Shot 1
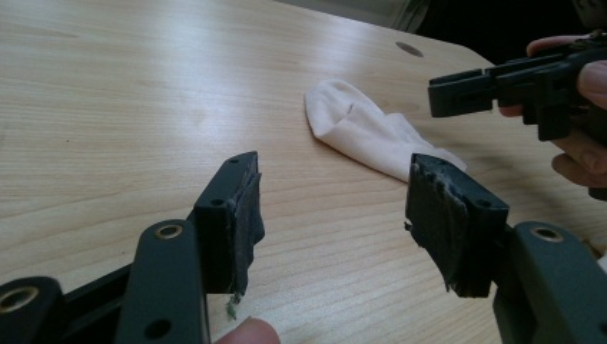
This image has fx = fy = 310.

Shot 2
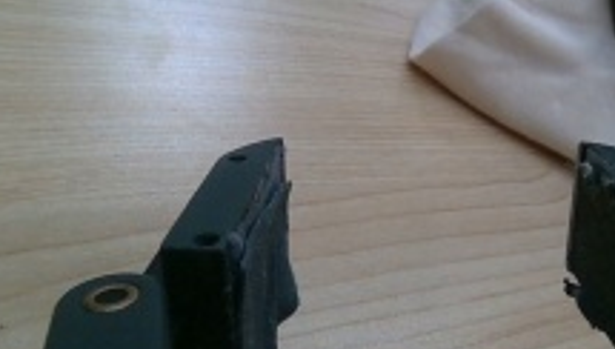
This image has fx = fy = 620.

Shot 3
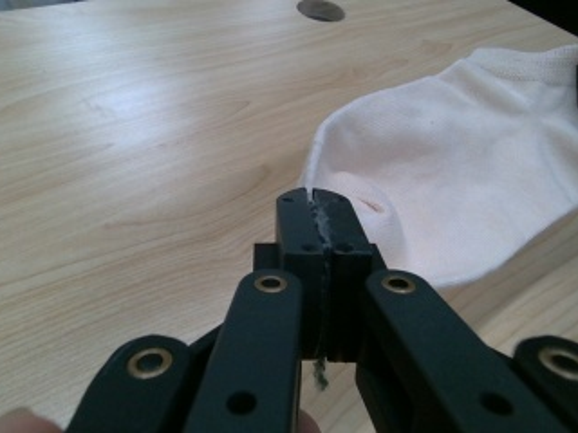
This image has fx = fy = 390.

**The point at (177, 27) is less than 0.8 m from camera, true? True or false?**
True.

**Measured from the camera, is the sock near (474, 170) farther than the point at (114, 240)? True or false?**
False.

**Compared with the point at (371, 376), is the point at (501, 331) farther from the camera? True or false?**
True.

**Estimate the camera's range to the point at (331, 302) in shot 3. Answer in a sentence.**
I'd estimate 0.081 m.

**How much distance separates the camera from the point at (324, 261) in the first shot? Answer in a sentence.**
The depth is 0.144 m.

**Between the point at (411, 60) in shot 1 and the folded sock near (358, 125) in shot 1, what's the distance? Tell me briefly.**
Approximately 0.291 m.

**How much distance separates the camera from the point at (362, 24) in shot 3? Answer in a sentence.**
I'd estimate 0.385 m.

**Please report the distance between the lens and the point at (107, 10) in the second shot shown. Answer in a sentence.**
I'd estimate 0.199 m.

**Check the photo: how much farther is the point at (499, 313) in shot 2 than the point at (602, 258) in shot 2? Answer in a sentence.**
The point at (499, 313) in shot 2 sits 0.067 m further back.

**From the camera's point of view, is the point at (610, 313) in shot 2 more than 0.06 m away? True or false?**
True.

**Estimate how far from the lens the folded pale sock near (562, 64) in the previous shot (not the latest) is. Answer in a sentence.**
It's about 0.204 m away.

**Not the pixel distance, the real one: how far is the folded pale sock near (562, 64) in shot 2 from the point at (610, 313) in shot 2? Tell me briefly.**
roughly 0.139 m

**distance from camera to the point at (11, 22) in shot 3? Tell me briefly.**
Depth: 0.293 m.

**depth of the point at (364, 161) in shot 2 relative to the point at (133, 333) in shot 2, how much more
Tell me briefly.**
Roughly 0.116 m.

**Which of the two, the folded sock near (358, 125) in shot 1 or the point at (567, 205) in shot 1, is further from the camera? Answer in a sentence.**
The point at (567, 205) in shot 1 is the more distant one.

